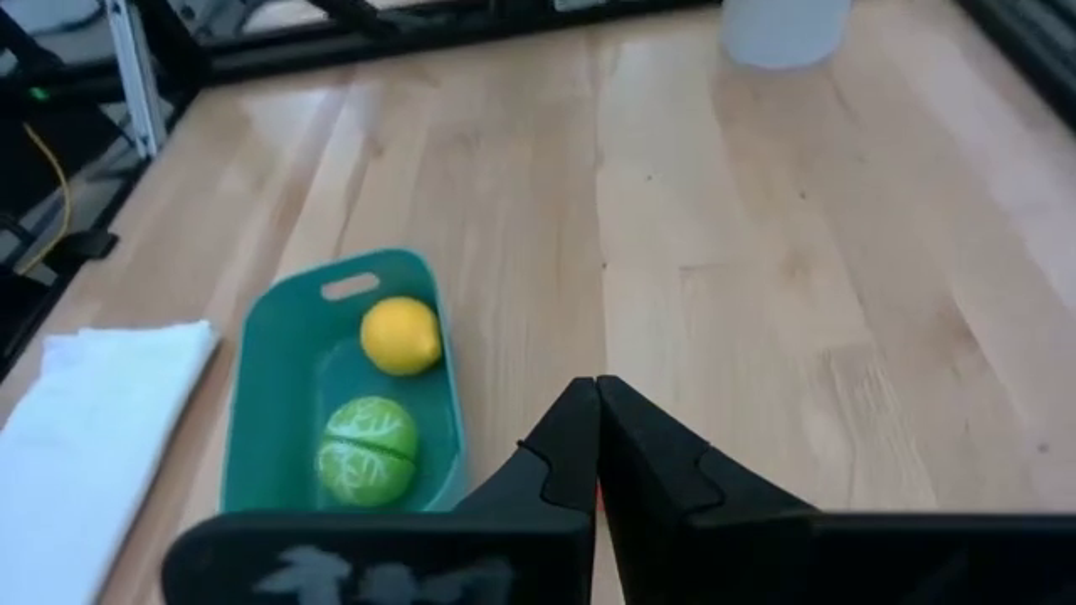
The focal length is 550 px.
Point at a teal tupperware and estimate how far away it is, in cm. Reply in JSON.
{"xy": [308, 370], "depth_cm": 32.2}
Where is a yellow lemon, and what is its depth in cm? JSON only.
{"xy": [397, 333], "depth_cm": 29.1}
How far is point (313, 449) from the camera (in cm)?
29.8
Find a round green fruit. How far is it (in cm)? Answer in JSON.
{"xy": [367, 451], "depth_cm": 25.0}
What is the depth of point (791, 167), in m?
0.365
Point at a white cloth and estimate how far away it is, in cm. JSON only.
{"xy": [84, 437], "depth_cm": 32.5}
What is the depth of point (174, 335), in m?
0.355
